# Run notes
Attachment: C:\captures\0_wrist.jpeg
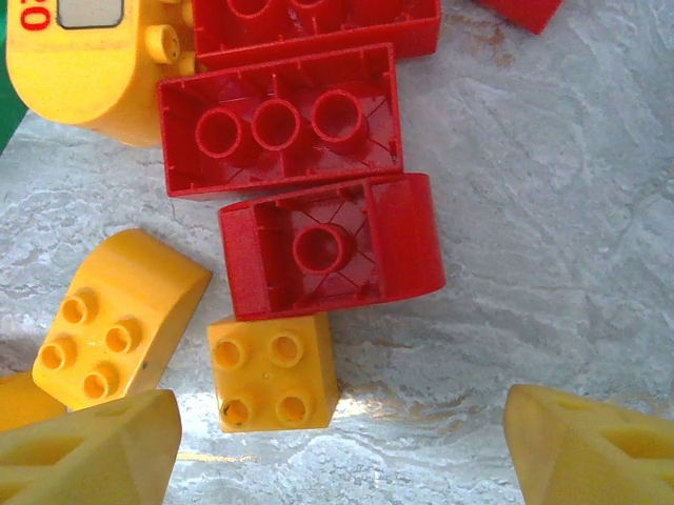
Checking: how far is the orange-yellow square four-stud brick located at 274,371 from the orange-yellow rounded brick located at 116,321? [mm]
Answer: Approximately 49mm
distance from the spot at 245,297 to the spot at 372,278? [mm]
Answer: Approximately 35mm
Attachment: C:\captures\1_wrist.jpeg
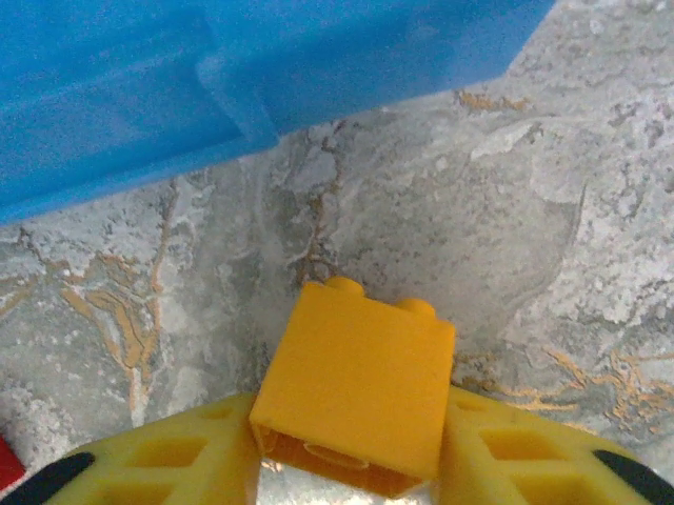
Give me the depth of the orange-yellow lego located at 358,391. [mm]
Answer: Approximately 73mm
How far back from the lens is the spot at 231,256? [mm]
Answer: Approximately 99mm
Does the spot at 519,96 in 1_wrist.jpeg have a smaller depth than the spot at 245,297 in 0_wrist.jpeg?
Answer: Yes
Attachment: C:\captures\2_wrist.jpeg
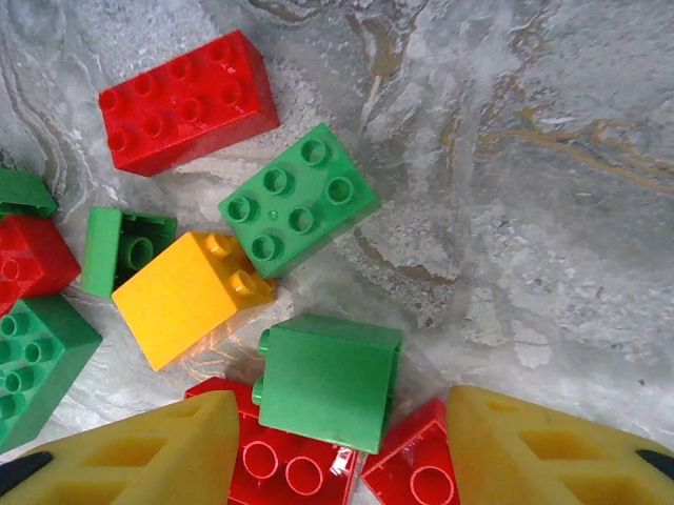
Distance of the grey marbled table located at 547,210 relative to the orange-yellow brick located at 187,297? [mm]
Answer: Approximately 122mm
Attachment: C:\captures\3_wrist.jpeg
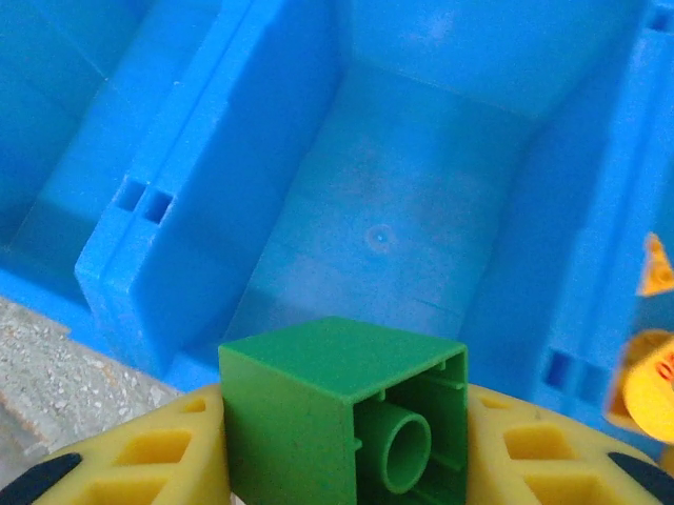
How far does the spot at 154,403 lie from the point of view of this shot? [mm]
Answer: Approximately 238mm
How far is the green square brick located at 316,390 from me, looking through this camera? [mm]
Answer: Approximately 66mm
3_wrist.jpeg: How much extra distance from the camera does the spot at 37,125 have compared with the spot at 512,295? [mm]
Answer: Approximately 55mm
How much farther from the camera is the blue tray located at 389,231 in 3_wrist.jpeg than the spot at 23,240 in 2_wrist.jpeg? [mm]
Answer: 83mm
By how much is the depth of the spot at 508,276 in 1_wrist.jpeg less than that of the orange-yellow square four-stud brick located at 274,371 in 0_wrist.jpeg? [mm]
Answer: 22mm
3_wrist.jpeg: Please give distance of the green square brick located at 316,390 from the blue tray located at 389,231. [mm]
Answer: Approximately 191mm
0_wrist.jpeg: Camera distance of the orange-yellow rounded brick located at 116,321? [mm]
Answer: Approximately 120mm
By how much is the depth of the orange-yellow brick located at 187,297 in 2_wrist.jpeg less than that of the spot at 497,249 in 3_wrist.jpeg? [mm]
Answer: 102mm
